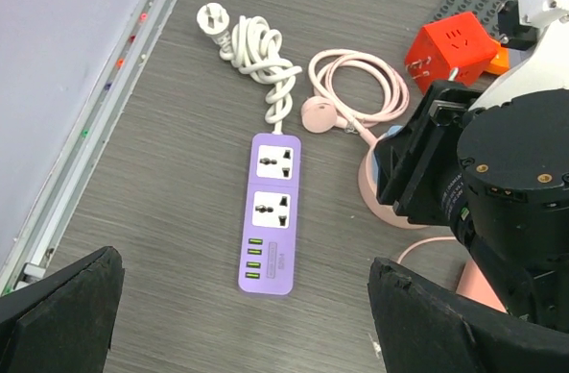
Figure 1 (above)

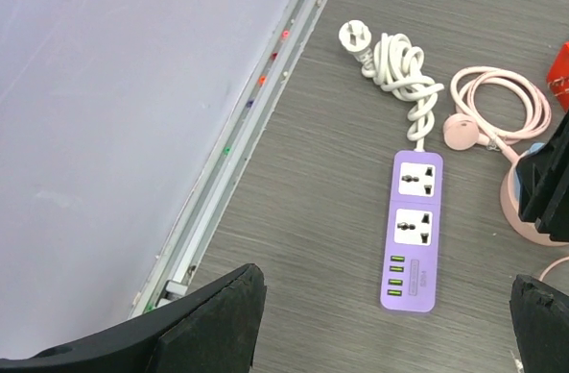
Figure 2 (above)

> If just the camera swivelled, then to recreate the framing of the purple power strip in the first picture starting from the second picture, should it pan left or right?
right
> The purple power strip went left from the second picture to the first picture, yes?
yes
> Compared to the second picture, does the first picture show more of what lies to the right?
yes
